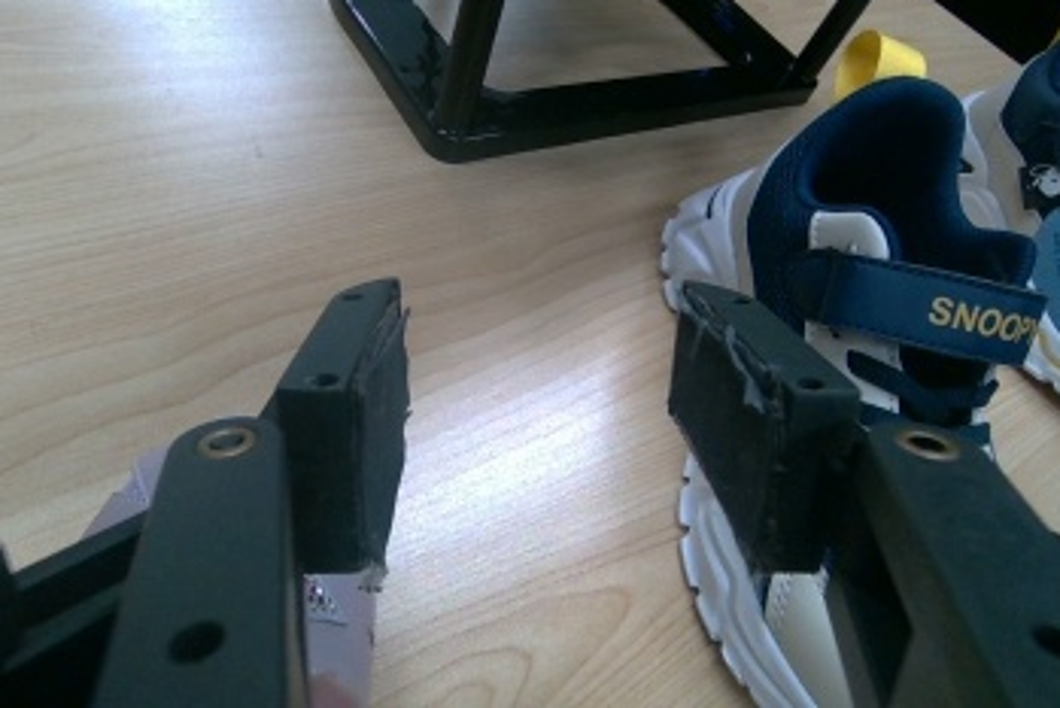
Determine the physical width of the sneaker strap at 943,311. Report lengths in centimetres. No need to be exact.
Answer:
2 cm
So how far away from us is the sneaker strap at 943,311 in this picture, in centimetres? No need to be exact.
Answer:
17 cm
